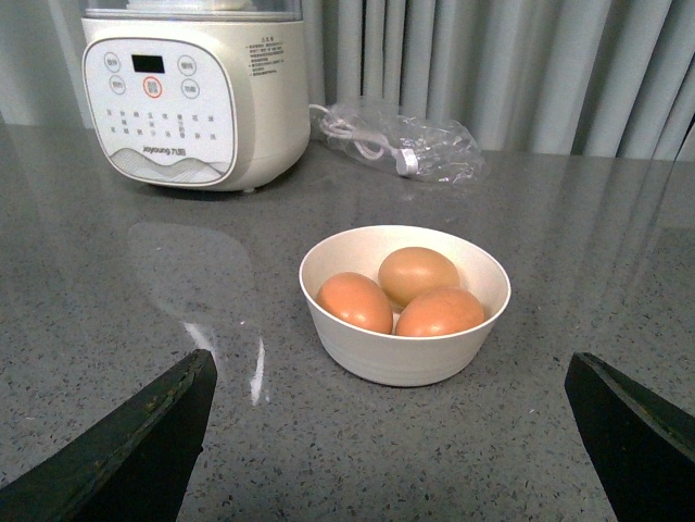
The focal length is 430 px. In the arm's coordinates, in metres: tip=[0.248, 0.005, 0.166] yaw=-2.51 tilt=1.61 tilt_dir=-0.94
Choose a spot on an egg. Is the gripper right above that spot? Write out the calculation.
Egg: pixel (349, 294)
Spot straight below the gripper: below the image
Error right in the image ≈ -0.009 m
Error up in the image ≈ 0.127 m
Image right, in the arm's axes = (cos(yaw), sin(yaw)) = (cos(-2.51), sin(-2.51)) = (-0.807, -0.590)
Image up, in the arm's axes = (-sin(yaw), cos(yaw)) = (0.590, -0.807)
Move = error right × image right + error up × image up = -0.009 × (-0.807, -0.590) + 0.127 × (0.590, -0.807) = (0.082, -0.097) m
Goal = tip + move = (0.248, 0.005) + (0.082, -0.097) = (0.330, -0.092) m
Length of the move = √(0.082² + (-0.097)²) = 0.127 m
Lined up (within 0.02 m)? 0.127 ≥ 0.02, so no
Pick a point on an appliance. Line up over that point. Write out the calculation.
Appliance: pixel (197, 87)
Spot straight below the gripper: below the image
Error right in the image ≈ -0.141 m
Error up in the image ≈ 0.331 m
Image right, in the arm's axes = (cos(yaw), sin(yaw)) = (cos(-2.51), sin(-2.51)) = (-0.807, -0.590)
Image up, in the arm's axes = (-sin(yaw), cos(yaw)) = (0.590, -0.807)
Move = error right × image right + error up × image up = -0.141 × (-0.807, -0.590) + 0.331 × (0.590, -0.807) = (0.309, -0.184) m
Goal = tip + move = (0.248, 0.005) + (0.309, -0.184) = (0.557, -0.179) m
Length of the move = √(0.309² + (-0.184)²) = 0.360 m
Lined up before moving (within 0.02 m)? 0.360 ≥ 0.02, so no
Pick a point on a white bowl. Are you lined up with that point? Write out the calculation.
White bowl: pixel (384, 359)
Spot straight below the gripper: below the image
Error right in the image ≈ 0.008 m
Error up in the image ≈ 0.093 m
Image right, in the arm's axes = (cos(yaw), sin(yaw)) = (cos(-2.51), sin(-2.51)) = (-0.807, -0.590)
Image up, in the arm's axes = (-sin(yaw), cos(yaw)) = (0.590, -0.807)
Move = error right × image right + error up × image up = 0.008 × (-0.807, -0.590) + 0.093 × (0.590, -0.807) = (0.048, -0.080) m
Goal = tip + move = (0.248, 0.005) + (0.048, -0.080) = (0.296, -0.075) m
Length of the move = √(0.048² + (-0.080)²) = 0.093 m
Lined up (within 0.02 m)? 0.093 ≥ 0.02, so no
